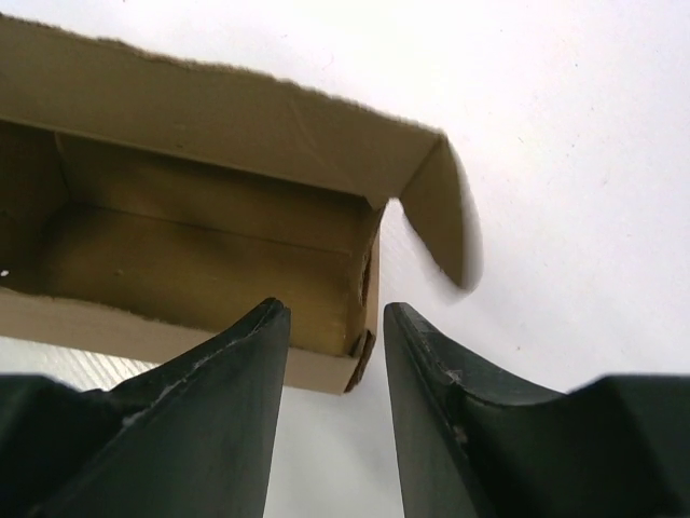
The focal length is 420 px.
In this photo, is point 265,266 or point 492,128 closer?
point 265,266

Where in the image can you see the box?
(361, 357)

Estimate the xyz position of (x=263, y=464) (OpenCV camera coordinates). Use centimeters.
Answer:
(-2.0, 5.4, 10.8)

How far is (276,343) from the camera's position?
0.124 meters

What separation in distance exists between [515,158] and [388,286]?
0.420 ft

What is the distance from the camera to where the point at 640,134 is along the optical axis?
0.308 meters

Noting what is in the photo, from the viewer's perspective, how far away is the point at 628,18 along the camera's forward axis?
0.327 metres

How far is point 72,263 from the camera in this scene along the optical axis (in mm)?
231

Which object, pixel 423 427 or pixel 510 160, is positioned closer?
pixel 423 427

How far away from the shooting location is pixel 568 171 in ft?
0.962

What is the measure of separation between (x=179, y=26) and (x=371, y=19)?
130 mm

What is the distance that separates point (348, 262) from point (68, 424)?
0.219 metres

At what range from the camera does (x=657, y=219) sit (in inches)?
11.67

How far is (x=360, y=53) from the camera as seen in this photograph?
0.288 m

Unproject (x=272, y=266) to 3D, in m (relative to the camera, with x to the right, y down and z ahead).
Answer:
(-0.040, 0.006, 0.246)

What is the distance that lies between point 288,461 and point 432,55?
27.8 cm

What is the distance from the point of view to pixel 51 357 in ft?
0.746
